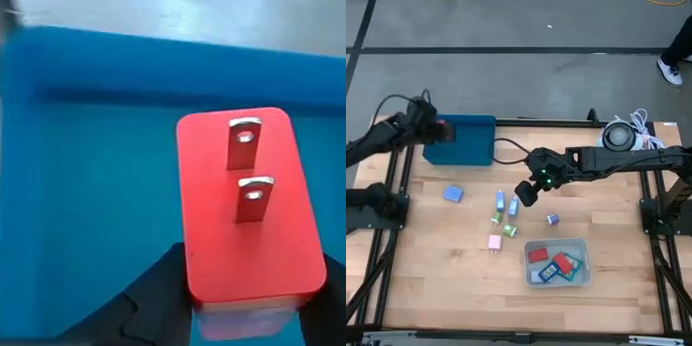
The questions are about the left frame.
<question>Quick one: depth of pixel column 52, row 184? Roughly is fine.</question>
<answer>0.25 m</answer>
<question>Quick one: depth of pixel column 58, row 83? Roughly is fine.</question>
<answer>0.25 m</answer>
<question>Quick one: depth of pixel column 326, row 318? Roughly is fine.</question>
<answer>0.08 m</answer>
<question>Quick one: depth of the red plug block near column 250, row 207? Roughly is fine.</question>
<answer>0.08 m</answer>
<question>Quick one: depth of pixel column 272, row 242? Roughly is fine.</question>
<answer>0.08 m</answer>
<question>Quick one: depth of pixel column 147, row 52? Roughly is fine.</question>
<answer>0.22 m</answer>
